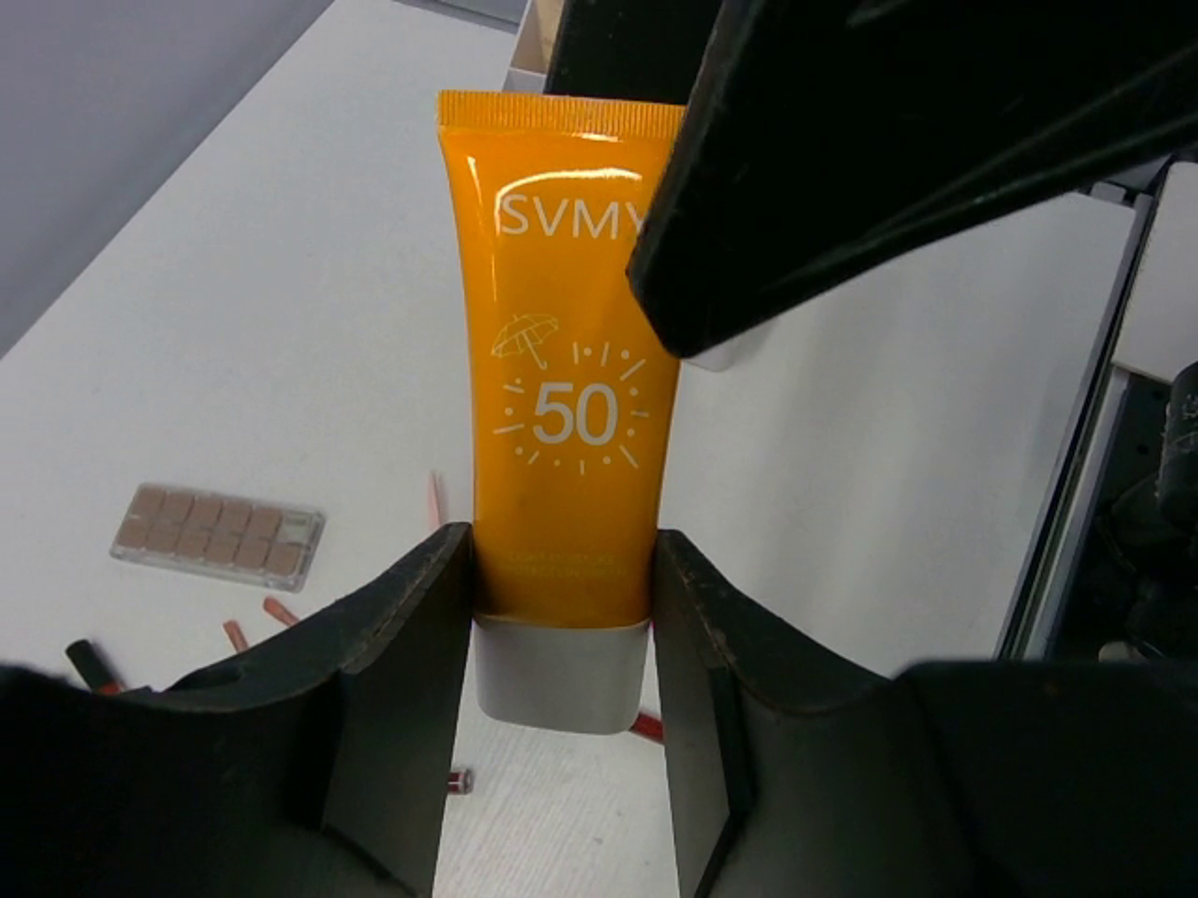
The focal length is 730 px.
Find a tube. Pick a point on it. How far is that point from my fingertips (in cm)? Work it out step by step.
Where the fingertips would meet: at (563, 544), depth ≈ 14.9 cm
Tube: at (555, 176), depth ≈ 10.9 cm
Forward = object depth − fingertip depth = 10.9 − 14.9 = -4.0 cm
Right of the fingertips ≈ 0.0 cm
Down from the fingertips ≈ -6.0 cm
Straight-line distance = √(forward² + right² + down²) = √((-4.0)² + 0.0² + (-6.0)²) = 7.2 cm
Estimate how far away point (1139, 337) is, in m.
0.45
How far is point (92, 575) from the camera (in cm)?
46.3
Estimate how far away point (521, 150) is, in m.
0.11
